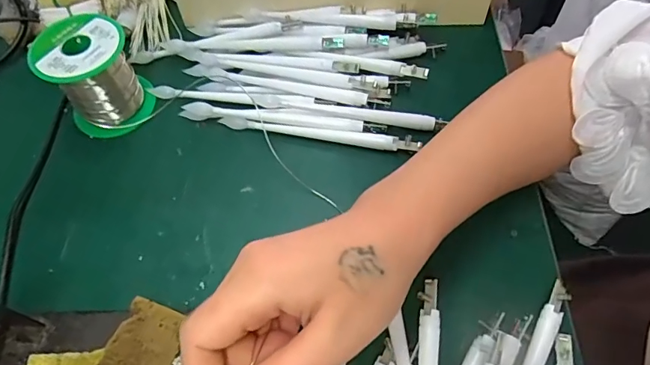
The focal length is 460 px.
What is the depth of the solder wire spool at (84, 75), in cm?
36.7
